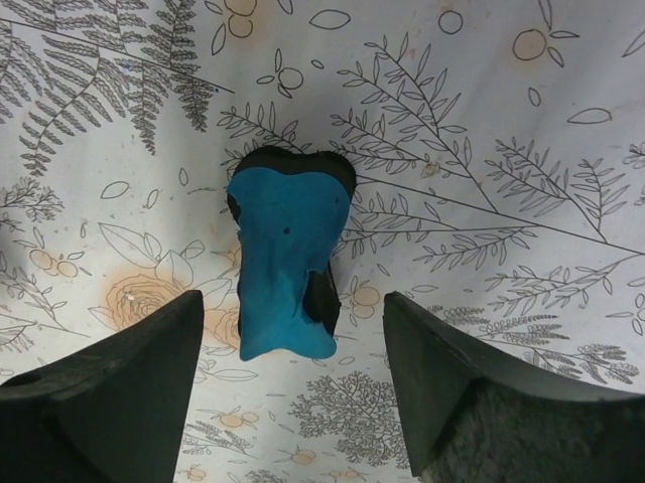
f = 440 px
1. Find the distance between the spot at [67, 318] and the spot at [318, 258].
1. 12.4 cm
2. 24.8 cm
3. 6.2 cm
1
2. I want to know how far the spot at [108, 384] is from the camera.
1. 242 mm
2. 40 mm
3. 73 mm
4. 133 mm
3
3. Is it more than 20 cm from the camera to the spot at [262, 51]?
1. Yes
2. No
2
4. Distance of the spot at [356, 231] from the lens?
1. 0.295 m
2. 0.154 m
2
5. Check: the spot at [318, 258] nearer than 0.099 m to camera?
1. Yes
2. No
2
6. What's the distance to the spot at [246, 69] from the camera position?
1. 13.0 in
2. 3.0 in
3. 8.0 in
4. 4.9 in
4
